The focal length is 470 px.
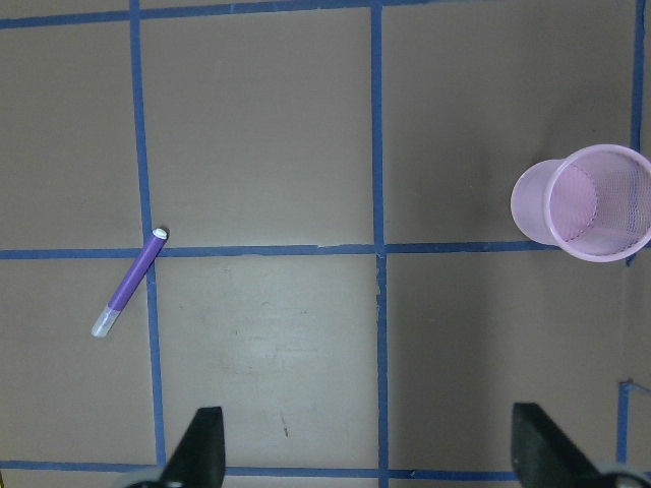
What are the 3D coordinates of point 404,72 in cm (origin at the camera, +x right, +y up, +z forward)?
(7.3, 16.7, 45.6)

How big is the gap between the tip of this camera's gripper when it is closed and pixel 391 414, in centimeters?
35.4

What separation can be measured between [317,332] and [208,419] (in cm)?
35.5

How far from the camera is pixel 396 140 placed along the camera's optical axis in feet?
1.52

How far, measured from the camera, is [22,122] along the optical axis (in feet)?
1.60

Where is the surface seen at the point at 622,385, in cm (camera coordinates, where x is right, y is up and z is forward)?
(29.4, -14.0, 47.1)

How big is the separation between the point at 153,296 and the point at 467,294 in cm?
32.4

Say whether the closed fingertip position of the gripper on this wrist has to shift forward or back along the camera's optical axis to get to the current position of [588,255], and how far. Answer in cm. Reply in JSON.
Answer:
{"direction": "forward", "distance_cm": 20.2}

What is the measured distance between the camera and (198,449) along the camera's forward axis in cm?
12.0

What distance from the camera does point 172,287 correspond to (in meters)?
0.49

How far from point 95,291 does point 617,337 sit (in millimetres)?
537

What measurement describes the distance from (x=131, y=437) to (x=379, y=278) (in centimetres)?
32.2

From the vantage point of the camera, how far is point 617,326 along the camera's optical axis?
46.5 centimetres

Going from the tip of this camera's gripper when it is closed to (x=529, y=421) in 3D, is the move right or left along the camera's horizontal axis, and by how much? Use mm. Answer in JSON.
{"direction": "right", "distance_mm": 44}

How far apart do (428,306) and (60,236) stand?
0.39m

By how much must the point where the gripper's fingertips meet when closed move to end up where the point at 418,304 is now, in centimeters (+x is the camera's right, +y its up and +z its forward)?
(7.9, -0.2, 31.7)

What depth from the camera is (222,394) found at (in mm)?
501

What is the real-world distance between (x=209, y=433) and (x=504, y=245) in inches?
15.61

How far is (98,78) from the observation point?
0.48 m

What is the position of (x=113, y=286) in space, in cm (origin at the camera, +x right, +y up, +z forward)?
(-22.7, -4.3, 49.8)

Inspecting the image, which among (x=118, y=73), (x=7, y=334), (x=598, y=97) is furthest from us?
(x=7, y=334)

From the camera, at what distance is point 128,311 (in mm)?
499

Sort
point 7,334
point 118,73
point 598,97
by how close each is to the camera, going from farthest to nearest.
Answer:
1. point 7,334
2. point 118,73
3. point 598,97

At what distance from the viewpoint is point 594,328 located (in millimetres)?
467

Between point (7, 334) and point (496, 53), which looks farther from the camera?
point (7, 334)
